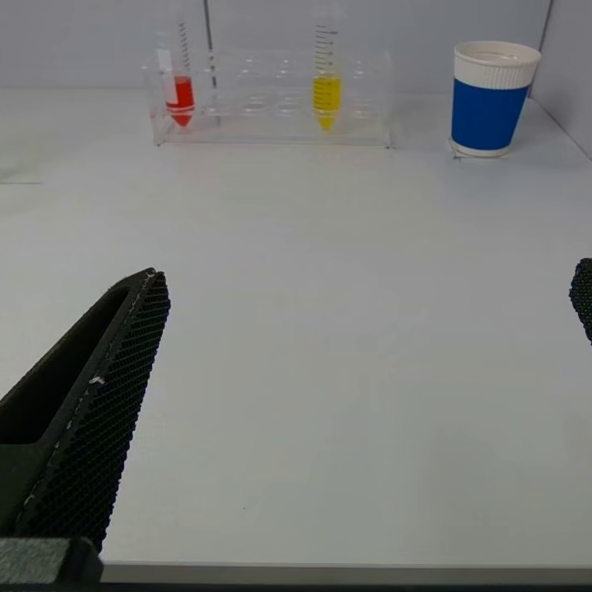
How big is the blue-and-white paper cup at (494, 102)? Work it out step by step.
Real span ≈ 11.0 cm
Opposite edges: (492, 156), (498, 41)
Span in the image = sqrt((498 - 492)^2 + (156 - 41)^2) = 115 px
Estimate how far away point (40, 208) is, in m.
0.43
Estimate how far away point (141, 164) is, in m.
0.50
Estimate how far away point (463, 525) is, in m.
0.23
